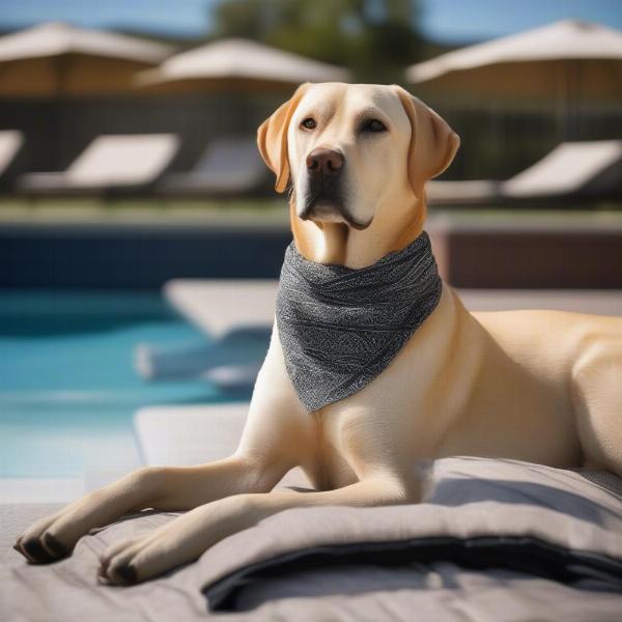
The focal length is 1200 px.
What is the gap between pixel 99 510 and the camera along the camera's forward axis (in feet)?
7.48

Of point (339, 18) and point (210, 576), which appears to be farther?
point (339, 18)

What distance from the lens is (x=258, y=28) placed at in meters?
27.8

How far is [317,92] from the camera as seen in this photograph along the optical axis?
8.09 ft

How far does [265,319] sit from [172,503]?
11.9 feet

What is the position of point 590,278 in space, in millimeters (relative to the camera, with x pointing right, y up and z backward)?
(2021, 236, -8656)

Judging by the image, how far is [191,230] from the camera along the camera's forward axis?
37.8ft

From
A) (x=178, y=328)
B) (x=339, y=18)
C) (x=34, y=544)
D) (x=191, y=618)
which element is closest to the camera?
(x=191, y=618)

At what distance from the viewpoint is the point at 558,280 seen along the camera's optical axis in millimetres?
8602

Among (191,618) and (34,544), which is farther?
(34,544)

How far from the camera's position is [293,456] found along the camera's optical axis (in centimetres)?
249

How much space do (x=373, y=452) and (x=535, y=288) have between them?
6387 millimetres

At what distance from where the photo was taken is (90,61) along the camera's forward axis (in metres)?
16.8

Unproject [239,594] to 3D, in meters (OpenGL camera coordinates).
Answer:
(-0.11, -0.45, -1.89)

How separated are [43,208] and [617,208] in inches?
402

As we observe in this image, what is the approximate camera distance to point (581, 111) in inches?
809

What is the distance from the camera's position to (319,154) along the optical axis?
2.30 m

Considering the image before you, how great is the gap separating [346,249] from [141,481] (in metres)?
0.63

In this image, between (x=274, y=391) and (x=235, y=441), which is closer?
(x=274, y=391)

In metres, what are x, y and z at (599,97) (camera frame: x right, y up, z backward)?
(4.82, 3.56, -20.00)

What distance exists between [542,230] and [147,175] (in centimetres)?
792

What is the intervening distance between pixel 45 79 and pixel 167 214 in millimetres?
3473

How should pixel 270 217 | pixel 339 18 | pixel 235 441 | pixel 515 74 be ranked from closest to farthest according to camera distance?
pixel 235 441 < pixel 515 74 < pixel 270 217 < pixel 339 18
